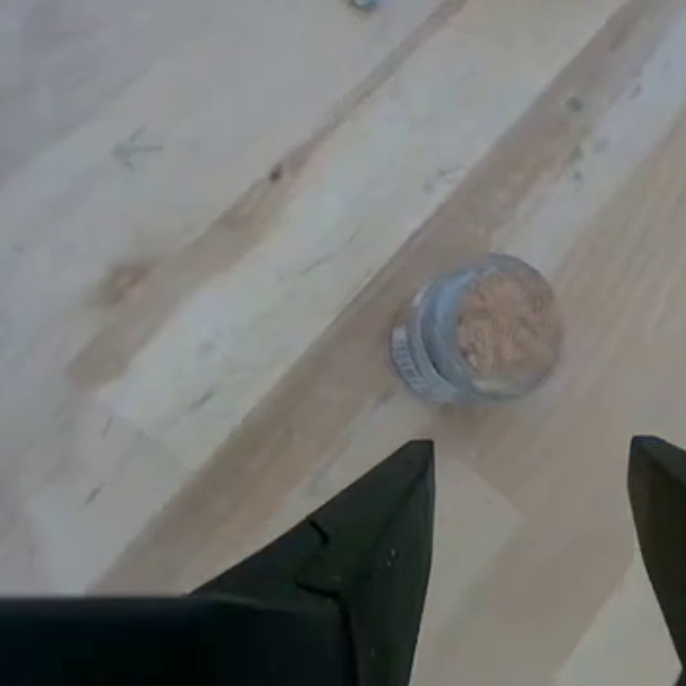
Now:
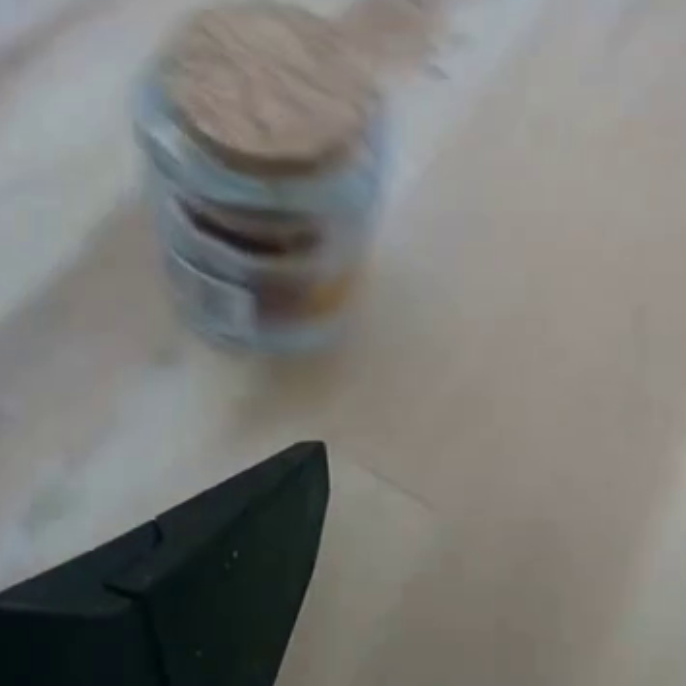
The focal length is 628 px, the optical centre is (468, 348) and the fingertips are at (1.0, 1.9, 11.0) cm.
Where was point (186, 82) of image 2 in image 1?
[467, 331]
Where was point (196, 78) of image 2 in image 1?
[473, 330]
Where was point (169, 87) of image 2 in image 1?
[457, 333]
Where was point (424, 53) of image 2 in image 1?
[573, 159]
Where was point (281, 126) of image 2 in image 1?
[512, 361]
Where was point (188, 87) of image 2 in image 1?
[468, 334]
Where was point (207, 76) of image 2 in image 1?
[480, 329]
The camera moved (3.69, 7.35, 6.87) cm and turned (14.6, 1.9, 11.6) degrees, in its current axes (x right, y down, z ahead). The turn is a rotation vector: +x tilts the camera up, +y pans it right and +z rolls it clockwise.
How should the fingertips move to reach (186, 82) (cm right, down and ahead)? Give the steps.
Same point in image 1: (467, 331)
Lens distortion: small
Without the rotation = (467, 331) rotated by (-14.6, -1.9, -11.6) degrees = (459, 495)
Disparity in y = 495 − 82 = 413 px
Pixels from centre = 495 − 348 = 147 px
Depth = (focal length × move down − pixels from centre × move ahead) / disparity = (628 × 7.35 − 147 × 6.87) / 413 = (4615.8 − 1009.89) / 413 = 3605.91 / 413 = 8.7 cm
Right of the camera = (x − centre x) × depth / focal length = (186 − 468) × 8.7 / 628 = -3.9 cm
Down from the camera = (y − centre y) × depth / focal length = (82 − 348) × 8.7 / 628 = -3.7 cm
From the fingertips = (right, down, depth) − fingertips = (-3.9, -3.7, 8.7) − (1.0, 1.9, 11.0) = (-4.9, -5.6, -2.3) cm
Would the fingertips close on that exact spot? no
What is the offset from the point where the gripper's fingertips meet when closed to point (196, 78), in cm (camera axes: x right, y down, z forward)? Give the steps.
Same point in image 1: (473, 330)
Lens distortion: small
Without the rotation = (473, 330) rotated by (-14.6, -1.9, -11.6) degrees = (465, 493)
Disparity in y = 493 − 78 = 415 px
Pixels from centre = 493 − 348 = 145 px
Depth = (focal length × move down − pixels from centre × move ahead) / disparity = (628 × 7.35 − 145 × 6.87) / 415 = (4615.8 − 996.15) / 415 = 3619.65 / 415 = 8.7 cm
Right of the camera = (x − centre x) × depth / focal length = (196 − 468) × 8.7 / 628 = -3.8 cm
Down from the camera = (y − centre y) × depth / focal length = (78 − 348) × 8.7 / 628 = -3.7 cm
From the fingertips = (right, down, depth) − fingertips = (-3.8, -3.7, 8.7) − (1.0, 1.9, 11.0) = (-4.8, -5.6, -2.3) cm
Would the fingertips close on that exact spot? no
